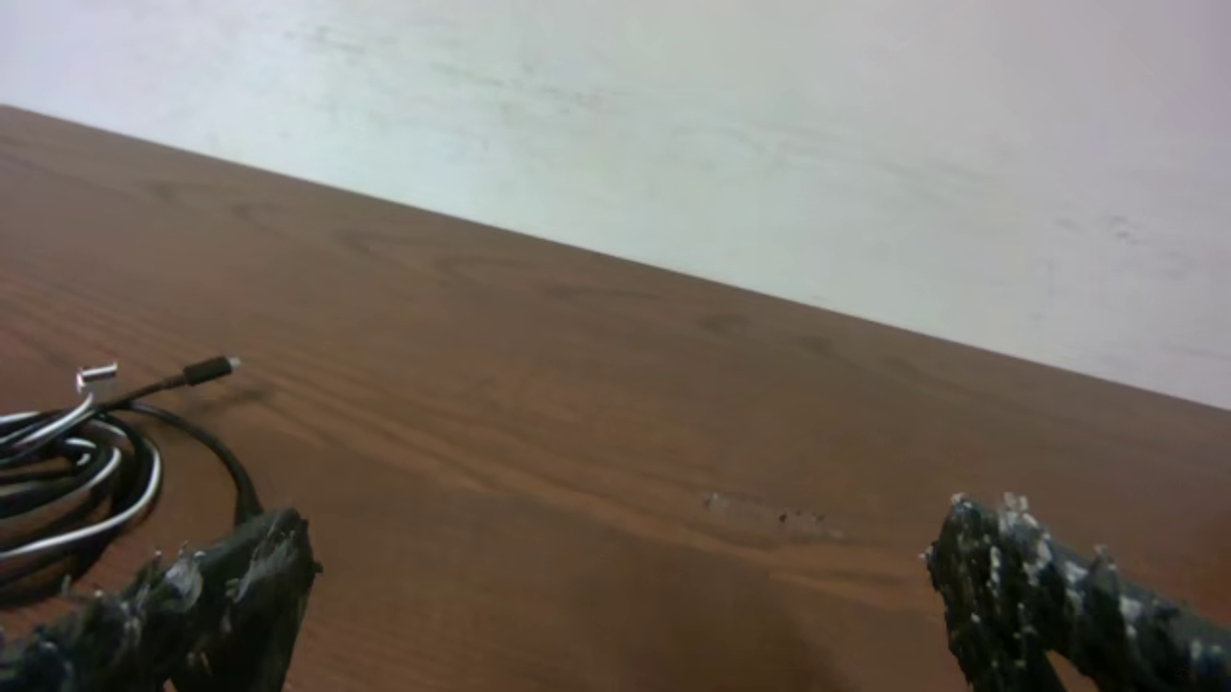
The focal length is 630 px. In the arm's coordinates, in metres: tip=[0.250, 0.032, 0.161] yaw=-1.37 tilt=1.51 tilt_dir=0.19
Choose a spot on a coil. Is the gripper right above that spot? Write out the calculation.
Coil: pixel (72, 479)
Where the gripper would land: below the picture
Gap right in the picture ≈ -0.217 m
Gap up in the picture ≈ 0.141 m
Picture right, in the arm's axes = (cos(yaw), sin(yaw)) = (cos(-1.37), sin(-1.37)) = (0.199, -0.980)
Picture up, in the arm's axes = (-sin(yaw), cos(yaw)) = (0.980, 0.199)
Move = gap right × picture right + gap up × picture up = -0.217 × (0.199, -0.980) + 0.141 × (0.980, 0.199) = (0.095, 0.241) m
New position = tip + move = (0.250, 0.032) + (0.095, 0.241) = (0.345, 0.273) m
Distance to move = √(0.095² + 0.241²) = 0.259 m
Lined up (within 0.02 m)? 0.259 ≥ 0.02, so no
